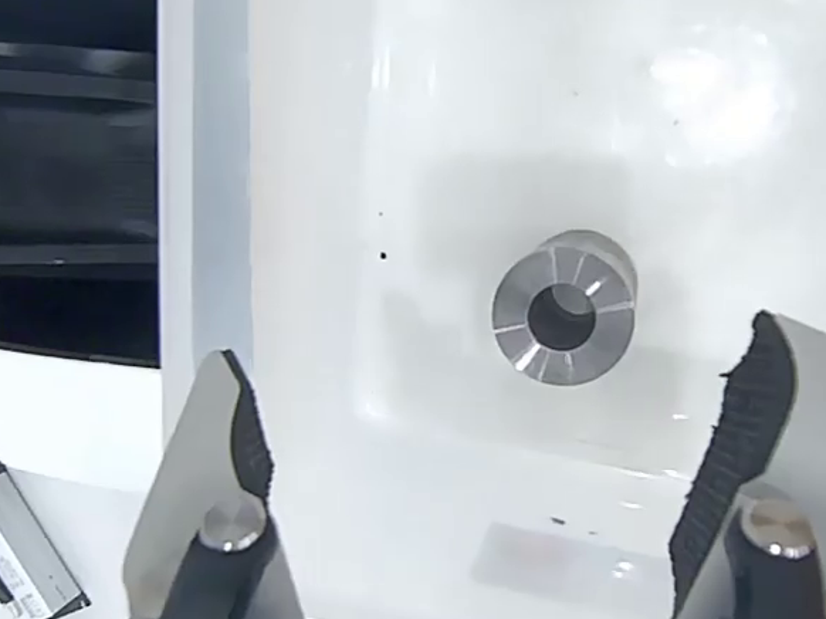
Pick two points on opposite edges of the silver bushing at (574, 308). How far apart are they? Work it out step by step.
Real size ≈ 3.7 cm
Opposite edges: (493, 308), (633, 308)
Size in the image = 633 - 493 = 140 px
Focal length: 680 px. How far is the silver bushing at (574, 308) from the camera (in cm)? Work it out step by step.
Depth = focal length * real size / size in the image = 680 * 3.7 / 140 = 18.0 cm
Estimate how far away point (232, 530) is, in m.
0.087
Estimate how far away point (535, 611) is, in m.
0.177
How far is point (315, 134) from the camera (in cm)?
23.2
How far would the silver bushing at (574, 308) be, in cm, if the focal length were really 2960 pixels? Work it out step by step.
Depth = focal length * real size / size in the image = 2960 * 3.7 / 140 = 78.2 cm
